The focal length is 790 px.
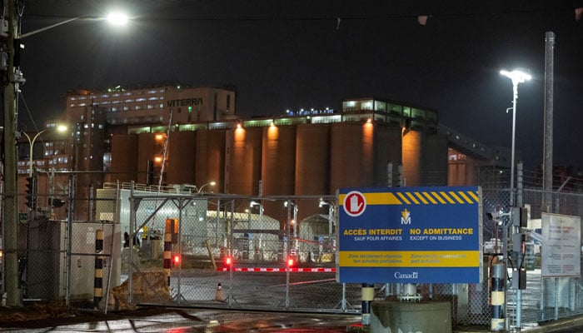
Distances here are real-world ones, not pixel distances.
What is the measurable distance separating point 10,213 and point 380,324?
32.3ft

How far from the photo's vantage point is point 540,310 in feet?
58.8

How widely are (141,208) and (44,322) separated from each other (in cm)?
4938

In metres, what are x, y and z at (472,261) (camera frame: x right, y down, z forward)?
(3.29, 1.73, 14.42)

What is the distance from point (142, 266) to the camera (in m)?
36.7

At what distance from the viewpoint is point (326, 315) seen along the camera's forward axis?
18.3 m

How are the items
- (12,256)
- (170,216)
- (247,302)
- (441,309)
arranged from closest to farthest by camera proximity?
(441,309)
(12,256)
(247,302)
(170,216)

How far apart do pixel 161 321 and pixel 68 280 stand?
10.2ft

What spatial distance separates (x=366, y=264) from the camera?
1503cm

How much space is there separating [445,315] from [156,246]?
25909 mm

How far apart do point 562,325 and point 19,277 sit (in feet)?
43.3

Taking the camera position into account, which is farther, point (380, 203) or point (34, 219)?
point (34, 219)

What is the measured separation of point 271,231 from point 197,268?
1530 cm

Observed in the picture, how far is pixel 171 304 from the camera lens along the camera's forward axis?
2006cm

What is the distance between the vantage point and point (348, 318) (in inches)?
704

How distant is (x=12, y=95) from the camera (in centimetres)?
1855

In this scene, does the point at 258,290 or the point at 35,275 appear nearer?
the point at 35,275

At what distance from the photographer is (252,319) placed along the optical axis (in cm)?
1758

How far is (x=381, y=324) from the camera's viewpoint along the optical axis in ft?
43.3

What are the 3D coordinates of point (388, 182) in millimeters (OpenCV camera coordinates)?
(2037, 341, 16656)

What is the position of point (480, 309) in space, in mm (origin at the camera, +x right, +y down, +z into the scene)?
(3990, 3021, 16781)

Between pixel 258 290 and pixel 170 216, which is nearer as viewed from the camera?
pixel 258 290

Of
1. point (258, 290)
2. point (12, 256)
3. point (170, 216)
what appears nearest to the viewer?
point (12, 256)
